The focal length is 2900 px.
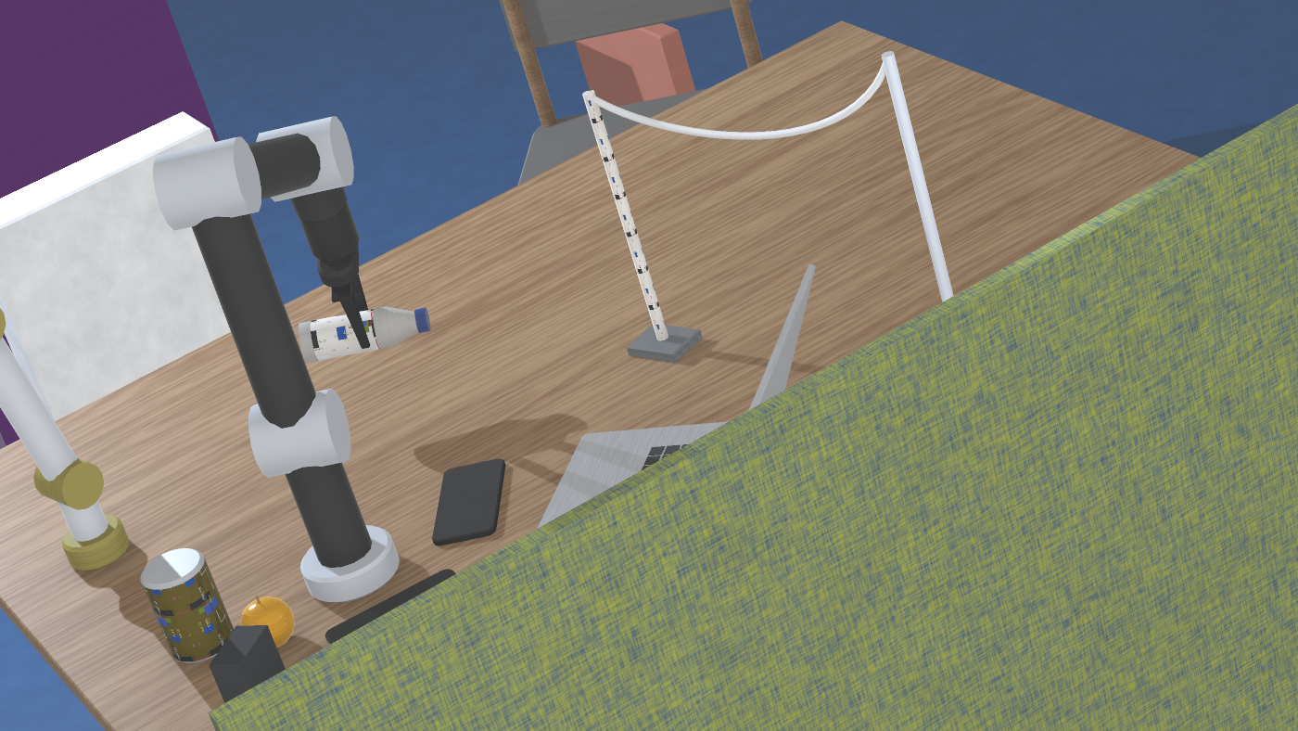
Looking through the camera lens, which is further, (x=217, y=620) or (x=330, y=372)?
(x=330, y=372)

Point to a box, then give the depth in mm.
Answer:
(246,660), 3079 mm

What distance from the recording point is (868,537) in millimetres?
2799

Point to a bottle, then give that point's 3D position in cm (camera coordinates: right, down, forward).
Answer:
[345, 339], at (-37.0, -3.2, 353.4)

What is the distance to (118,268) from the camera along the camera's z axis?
172.24 inches

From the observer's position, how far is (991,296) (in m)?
2.784

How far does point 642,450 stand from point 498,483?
0.174m

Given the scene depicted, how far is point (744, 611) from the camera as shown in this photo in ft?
9.024

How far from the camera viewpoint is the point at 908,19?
6191 mm

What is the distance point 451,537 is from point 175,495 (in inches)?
17.75

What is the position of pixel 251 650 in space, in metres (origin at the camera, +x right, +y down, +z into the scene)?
(-0.423, 0.304, 3.090)

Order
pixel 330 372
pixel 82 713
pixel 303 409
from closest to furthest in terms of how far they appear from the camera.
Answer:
1. pixel 303 409
2. pixel 330 372
3. pixel 82 713

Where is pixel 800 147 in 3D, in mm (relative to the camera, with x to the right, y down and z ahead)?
(206, -295, 3937)

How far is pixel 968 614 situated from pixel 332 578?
75.3 cm

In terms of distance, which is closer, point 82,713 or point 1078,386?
point 1078,386

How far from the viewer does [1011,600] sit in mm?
2922

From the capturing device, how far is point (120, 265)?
4376 mm

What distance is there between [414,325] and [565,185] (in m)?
0.557

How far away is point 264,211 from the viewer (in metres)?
6.226
